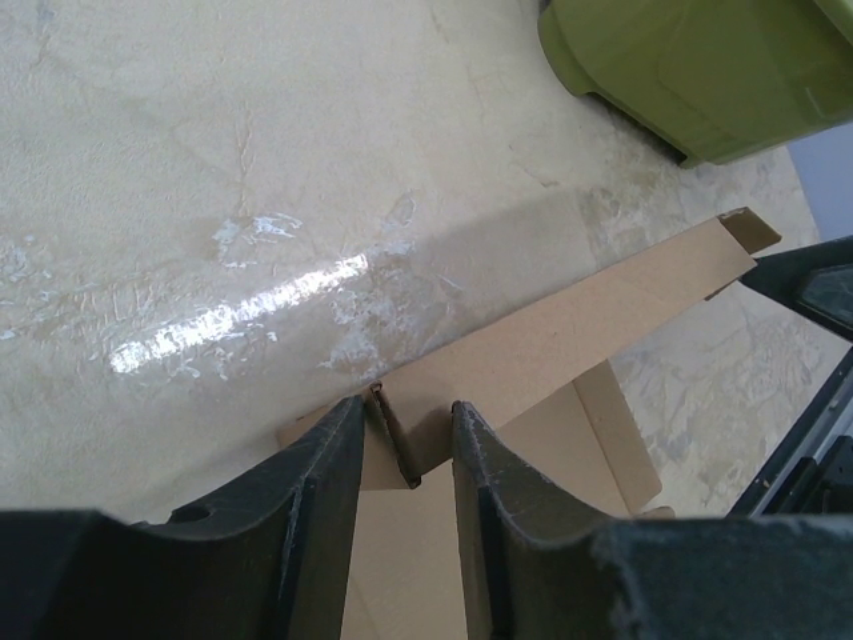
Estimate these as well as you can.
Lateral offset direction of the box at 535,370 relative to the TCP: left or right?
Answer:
right
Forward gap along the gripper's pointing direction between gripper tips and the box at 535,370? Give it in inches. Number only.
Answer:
0.8
